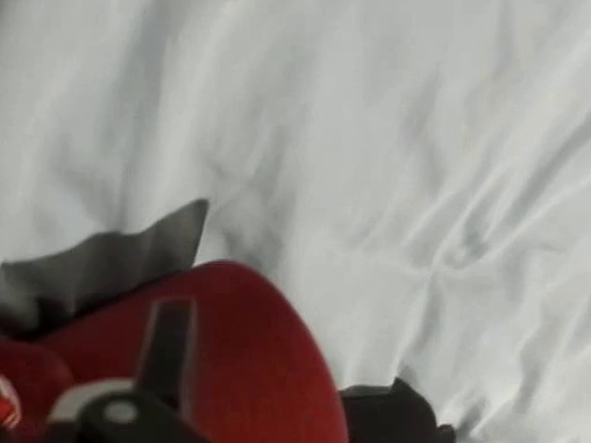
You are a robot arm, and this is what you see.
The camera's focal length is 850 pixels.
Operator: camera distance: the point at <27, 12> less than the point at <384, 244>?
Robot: Yes
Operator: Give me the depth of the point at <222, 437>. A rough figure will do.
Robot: Around 24 cm
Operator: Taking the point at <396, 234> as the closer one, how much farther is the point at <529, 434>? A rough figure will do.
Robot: Around 14 cm
